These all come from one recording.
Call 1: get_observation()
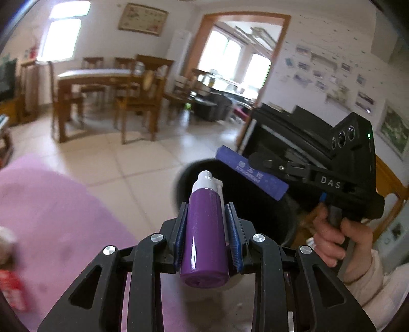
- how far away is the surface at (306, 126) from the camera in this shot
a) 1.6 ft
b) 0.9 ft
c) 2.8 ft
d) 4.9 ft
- d)
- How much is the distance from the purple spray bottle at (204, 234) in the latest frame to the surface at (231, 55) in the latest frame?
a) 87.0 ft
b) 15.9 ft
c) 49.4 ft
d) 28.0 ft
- b)
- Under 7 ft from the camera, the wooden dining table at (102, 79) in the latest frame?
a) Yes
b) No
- a)
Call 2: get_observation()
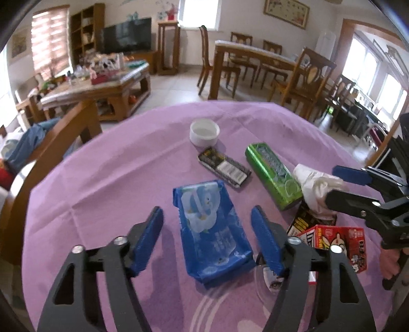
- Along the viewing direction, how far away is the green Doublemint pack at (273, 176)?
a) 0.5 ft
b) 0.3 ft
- a)
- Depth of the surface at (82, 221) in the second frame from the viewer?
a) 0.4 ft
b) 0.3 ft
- a)
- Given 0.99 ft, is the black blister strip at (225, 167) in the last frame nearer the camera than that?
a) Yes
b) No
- a)
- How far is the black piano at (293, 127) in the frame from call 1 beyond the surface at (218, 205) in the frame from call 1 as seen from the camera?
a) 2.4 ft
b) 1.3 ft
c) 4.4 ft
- c)
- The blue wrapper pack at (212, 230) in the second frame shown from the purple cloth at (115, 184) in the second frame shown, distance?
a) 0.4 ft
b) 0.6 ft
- a)
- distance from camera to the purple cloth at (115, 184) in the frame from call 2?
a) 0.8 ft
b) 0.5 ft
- b)
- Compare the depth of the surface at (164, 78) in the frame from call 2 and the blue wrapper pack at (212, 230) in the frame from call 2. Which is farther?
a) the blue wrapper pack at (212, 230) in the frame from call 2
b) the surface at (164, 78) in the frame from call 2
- b)
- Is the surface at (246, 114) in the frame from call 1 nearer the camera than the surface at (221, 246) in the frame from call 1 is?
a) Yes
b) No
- b)
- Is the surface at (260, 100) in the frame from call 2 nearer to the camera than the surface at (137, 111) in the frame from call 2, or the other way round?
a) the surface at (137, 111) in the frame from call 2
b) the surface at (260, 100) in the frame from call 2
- a)
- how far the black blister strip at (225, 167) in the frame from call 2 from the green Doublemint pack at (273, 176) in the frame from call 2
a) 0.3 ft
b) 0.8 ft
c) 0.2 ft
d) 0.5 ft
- c)
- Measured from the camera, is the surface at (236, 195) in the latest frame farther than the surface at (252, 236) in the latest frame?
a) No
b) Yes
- b)
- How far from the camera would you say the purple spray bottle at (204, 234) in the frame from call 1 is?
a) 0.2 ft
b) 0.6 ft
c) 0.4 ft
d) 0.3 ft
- d)
